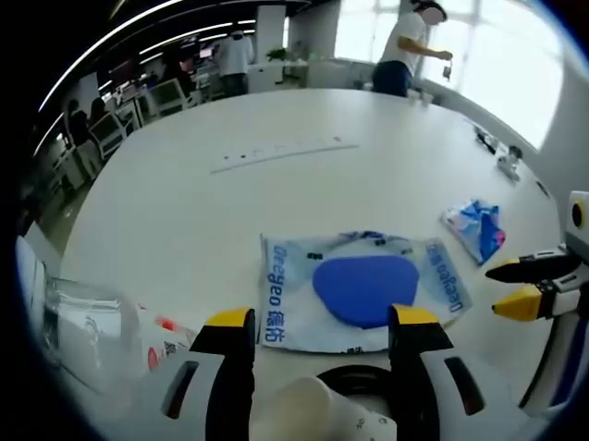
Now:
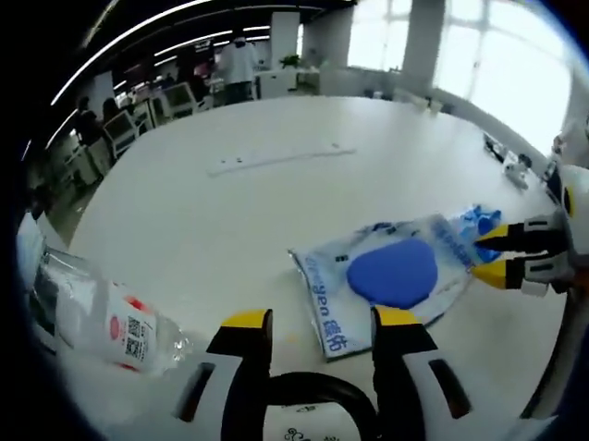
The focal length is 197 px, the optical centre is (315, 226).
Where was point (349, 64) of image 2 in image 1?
[336, 55]
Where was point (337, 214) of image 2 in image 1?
[342, 211]
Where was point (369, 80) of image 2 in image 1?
[357, 72]
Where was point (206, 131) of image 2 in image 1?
[199, 128]
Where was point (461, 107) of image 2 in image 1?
[450, 98]
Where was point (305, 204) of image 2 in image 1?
[310, 202]
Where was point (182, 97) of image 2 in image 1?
[169, 94]
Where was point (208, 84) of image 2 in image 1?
[194, 80]
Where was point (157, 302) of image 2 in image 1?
[167, 311]
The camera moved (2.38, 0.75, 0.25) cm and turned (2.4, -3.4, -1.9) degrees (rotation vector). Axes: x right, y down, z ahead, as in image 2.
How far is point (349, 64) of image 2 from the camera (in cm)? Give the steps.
In image 1: (336, 55)
Lens distortion: too large to triangulate
Depth by eye ~ 304.8 cm
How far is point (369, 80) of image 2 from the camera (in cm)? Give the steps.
In image 1: (357, 72)
Lens distortion: too large to triangulate
Depth by eye ~ 171.3 cm
